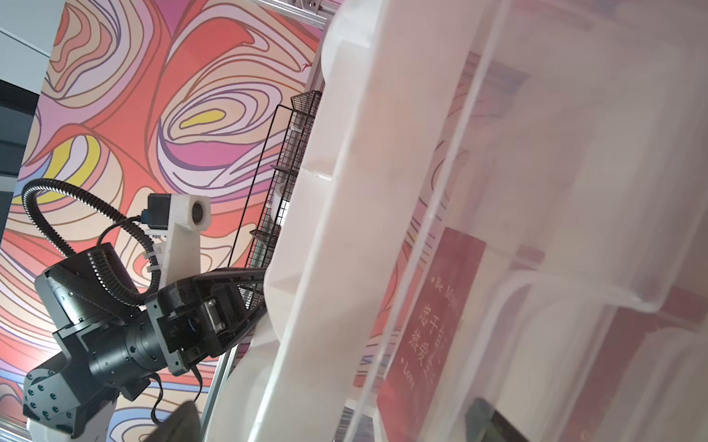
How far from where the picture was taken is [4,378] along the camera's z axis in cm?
63.1

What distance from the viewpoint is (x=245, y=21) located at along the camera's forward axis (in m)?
0.671

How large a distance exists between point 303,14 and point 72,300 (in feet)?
2.043

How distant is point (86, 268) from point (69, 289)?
0.070 ft

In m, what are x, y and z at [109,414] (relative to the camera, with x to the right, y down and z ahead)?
(-0.276, 0.203, 0.327)

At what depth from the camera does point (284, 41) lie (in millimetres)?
674

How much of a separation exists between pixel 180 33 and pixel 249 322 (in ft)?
2.166

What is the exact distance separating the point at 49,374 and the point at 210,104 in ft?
1.753

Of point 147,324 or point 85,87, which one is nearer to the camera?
point 147,324

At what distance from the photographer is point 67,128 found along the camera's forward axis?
64.9cm

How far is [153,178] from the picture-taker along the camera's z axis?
0.656 m

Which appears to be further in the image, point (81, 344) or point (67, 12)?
point (67, 12)

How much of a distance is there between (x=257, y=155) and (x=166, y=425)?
634 millimetres

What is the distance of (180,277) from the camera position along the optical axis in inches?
11.19

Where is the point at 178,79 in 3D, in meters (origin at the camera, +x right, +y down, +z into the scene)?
(-0.376, -0.280, 0.663)

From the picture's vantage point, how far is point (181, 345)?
0.255 metres

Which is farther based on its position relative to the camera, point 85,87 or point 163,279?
point 85,87

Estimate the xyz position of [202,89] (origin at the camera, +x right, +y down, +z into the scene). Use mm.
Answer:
(-324, -259, 664)

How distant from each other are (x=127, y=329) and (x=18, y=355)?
26.49 inches

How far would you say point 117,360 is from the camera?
273 mm

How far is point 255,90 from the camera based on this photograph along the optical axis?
2.193 feet
